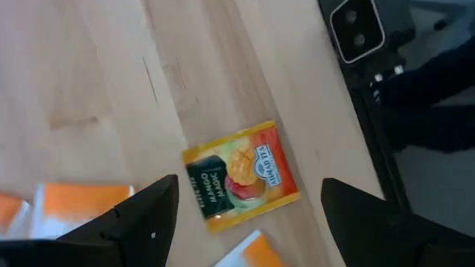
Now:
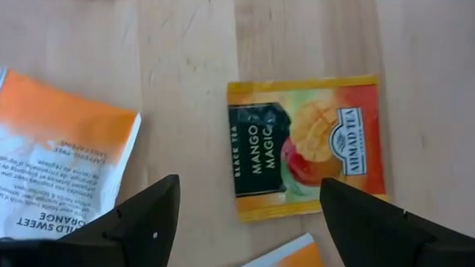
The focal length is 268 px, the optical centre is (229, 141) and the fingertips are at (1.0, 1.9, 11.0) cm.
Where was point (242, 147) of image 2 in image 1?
[200, 188]
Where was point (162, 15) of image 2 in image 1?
[129, 121]
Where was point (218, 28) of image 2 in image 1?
[166, 118]
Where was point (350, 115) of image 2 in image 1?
[262, 150]
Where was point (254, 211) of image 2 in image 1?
[219, 225]
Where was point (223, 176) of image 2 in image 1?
[194, 209]
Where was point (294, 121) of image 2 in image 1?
[228, 163]
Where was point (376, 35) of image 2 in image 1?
[268, 93]
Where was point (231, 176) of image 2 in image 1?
[199, 208]
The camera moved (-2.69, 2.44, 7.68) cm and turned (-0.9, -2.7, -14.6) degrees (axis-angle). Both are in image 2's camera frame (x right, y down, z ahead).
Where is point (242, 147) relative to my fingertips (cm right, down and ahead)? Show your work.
In image 1: (200, 188)
Lens distortion: small
Corrected for the turn = (200, 188) rotated by (0.9, 2.7, 14.6) degrees = (202, 176)
Shift in x = 202 - 242 = -40 px
Pixels from centre = 202 - 229 = -27 px
Depth = (focal length * move right - pixels from centre * move ahead) / shift = (268 * (-2.69) - (-27) * 7.68) / (-40) = (-720.92 - (-207.36)) / (-40) = -513.56 / (-40) = 12.8 cm
Right of the camera = (x - centre x) * depth / focal length = (242 - 229) * 12.8 / 268 = 0.6 cm
Down from the camera = (y - centre y) * depth / focal length = (147 - 141) * 12.8 / 268 = 0.3 cm
From the fingertips = (right, down, depth) - fingertips = (0.6, 0.3, 12.8) - (1.0, 1.9, 11.0) = (-0.4, -1.6, 1.8) cm
Between the fingers? no
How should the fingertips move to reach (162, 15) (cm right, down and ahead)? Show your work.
In image 1: (129, 121)
Lens distortion: small
Corrected for the turn = (129, 121) rotated by (0.9, 2.7, 14.6) degrees = (151, 94)
Shift in y = 94 - 15 = 79 px
Pixels from centre = 94 - 141 = -47 px
Depth = (focal length * move down - pixels from centre * move ahead) / shift = (268 * 2.44 - (-47) * 7.68) / 79 = (653.92 - (-360.96)) / 79 = 1014.88 / 79 = 12.8 cm
Right of the camera = (x - centre x) * depth / focal length = (162 - 229) * 12.8 / 268 = -3.2 cm
Down from the camera = (y - centre y) * depth / focal length = (15 - 141) * 12.8 / 268 = -6.0 cm
From the fingertips = (right, down, depth) - fingertips = (-3.2, -6.0, 12.8) - (1.0, 1.9, 11.0) = (-4.2, -7.9, 1.8) cm
Between the fingers? no
